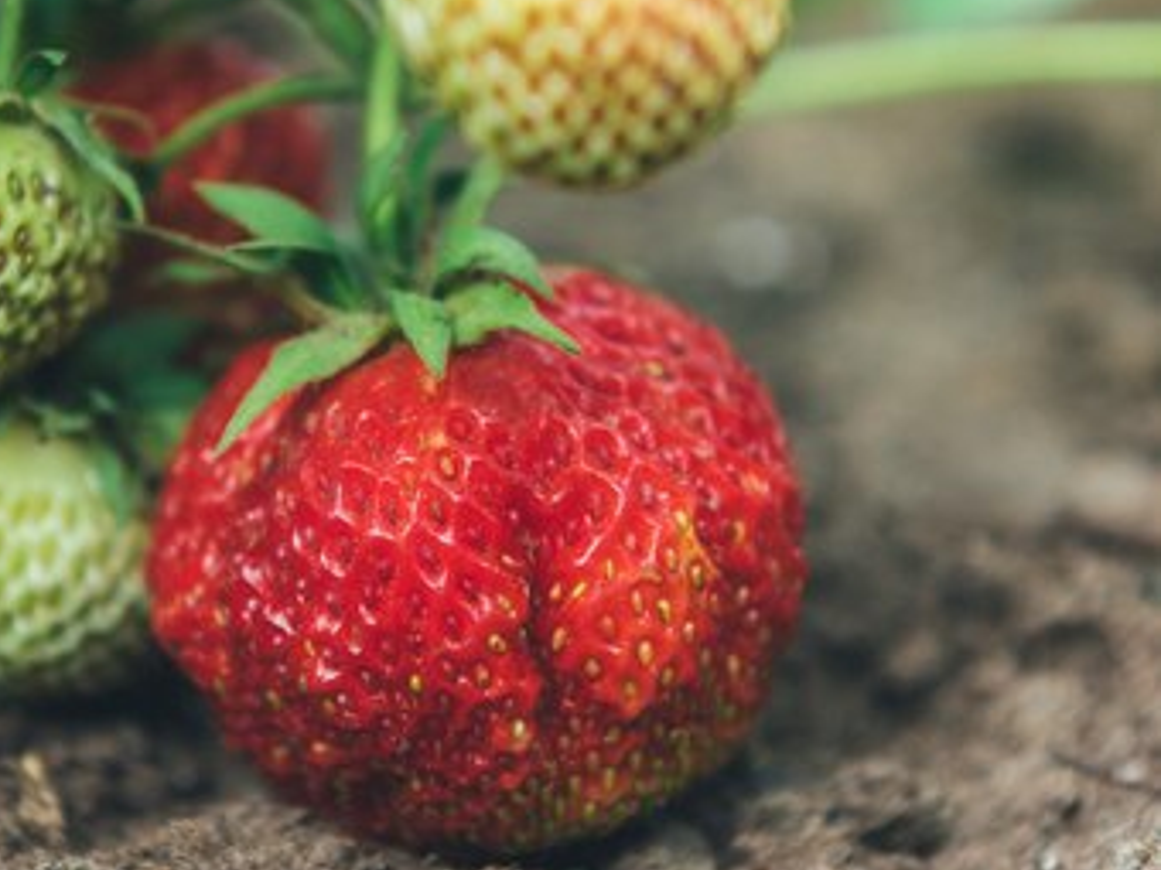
Operator: Set the gripper width for the green calyx @ (380, 257): how wide is it?
Robot: 0.9 inches.
Operator: Distance of the green calyx @ (380, 257) from the lens?
Robot: 9.7 inches.
Operator: Measure the green calyx @ (380, 257) to the ripe red strawberry @ (486, 574), straight line.
Robot: 1.1 inches.
Operator: Does the ripe red strawberry @ (486, 574) surpass 0.8 inches in width?
Robot: Yes.
